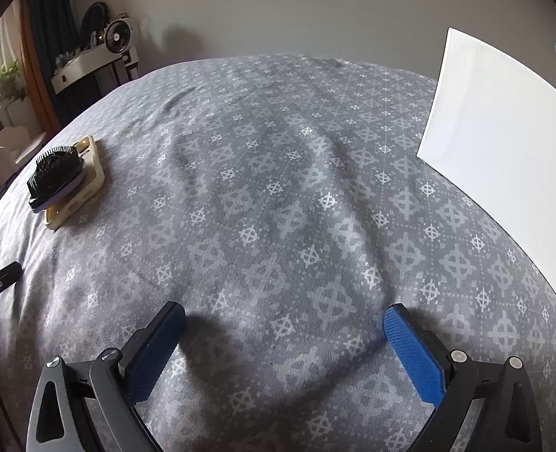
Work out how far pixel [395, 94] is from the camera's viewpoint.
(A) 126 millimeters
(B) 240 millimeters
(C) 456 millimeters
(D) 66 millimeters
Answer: B
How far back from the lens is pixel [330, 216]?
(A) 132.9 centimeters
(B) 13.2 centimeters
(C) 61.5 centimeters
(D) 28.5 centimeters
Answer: B
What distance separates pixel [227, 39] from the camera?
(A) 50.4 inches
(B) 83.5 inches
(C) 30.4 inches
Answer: C
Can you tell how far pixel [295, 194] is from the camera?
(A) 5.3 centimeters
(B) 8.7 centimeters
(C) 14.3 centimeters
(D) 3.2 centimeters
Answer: C
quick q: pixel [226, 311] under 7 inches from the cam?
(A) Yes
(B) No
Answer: A
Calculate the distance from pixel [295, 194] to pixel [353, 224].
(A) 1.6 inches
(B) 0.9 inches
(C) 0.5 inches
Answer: A
